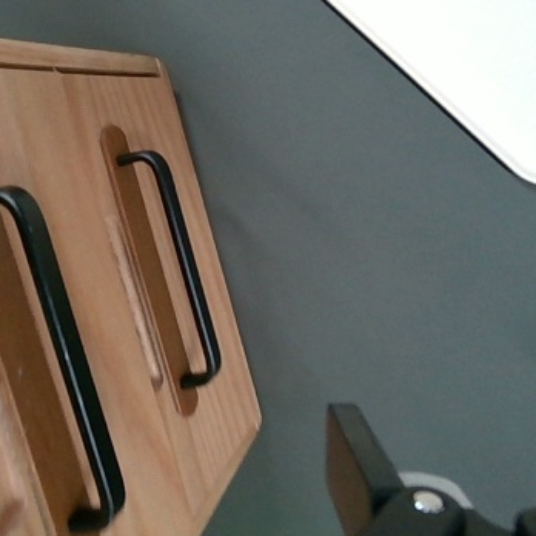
Determine the axial distance between the fingertips and the black handle near (68, 345).
118 millimeters

Checking alignment with the black handle near (68, 345): does the arm go left or right?
Left

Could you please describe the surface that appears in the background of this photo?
The background is a plain, smooth grey surface.

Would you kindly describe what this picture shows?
The picture shows a light wooden item with black bar handles against a grey surface, with a white object in the upper right corner and part of a dark gripper at the bottom right.

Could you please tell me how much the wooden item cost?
Sorry, the photo can't tell me that.

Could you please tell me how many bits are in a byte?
Eight bits.

